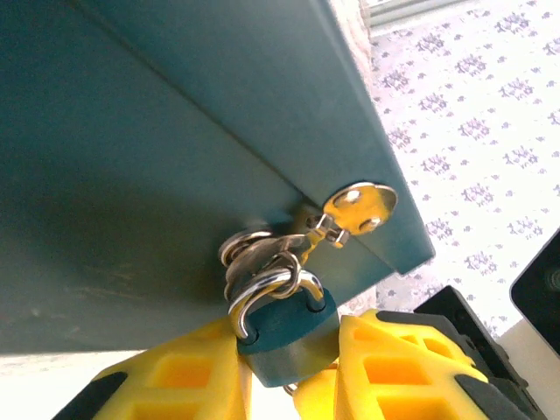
Input: Find the depth of point column 446, row 38. Report lengths in m. Leave out the unit.
Output: 0.631
Input: Looking at this photo, is the padlock at column 289, row 328 or point column 415, row 86 farther from where the picture was taken?
Output: point column 415, row 86
Input: Camera-to-point column 538, row 14 range (m)? Leave out the unit.
Output: 0.566
Input: distance camera point column 260, row 346
Report lengths in m. Leave out the unit.
Output: 0.076
